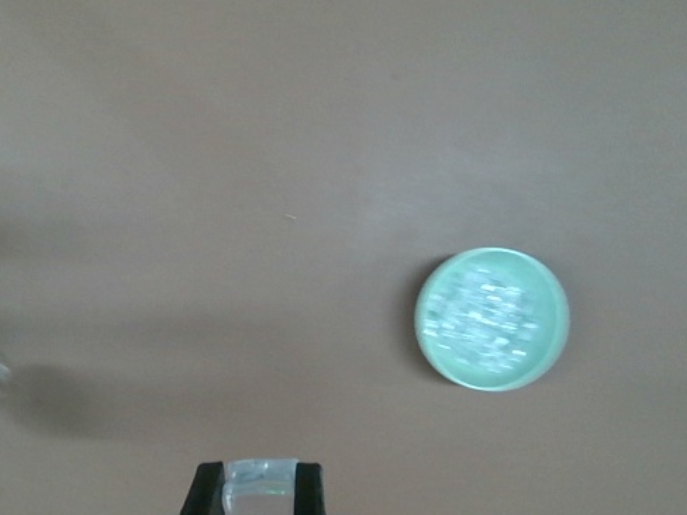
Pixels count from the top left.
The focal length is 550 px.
1. check: width of the bowl at (492, 318) < 59 millimetres?
No.
2. If I'm looking through this camera, how far away is the bowl at (492, 318)? No need to be exact. Tell me briefly.
Close to 537 millimetres.
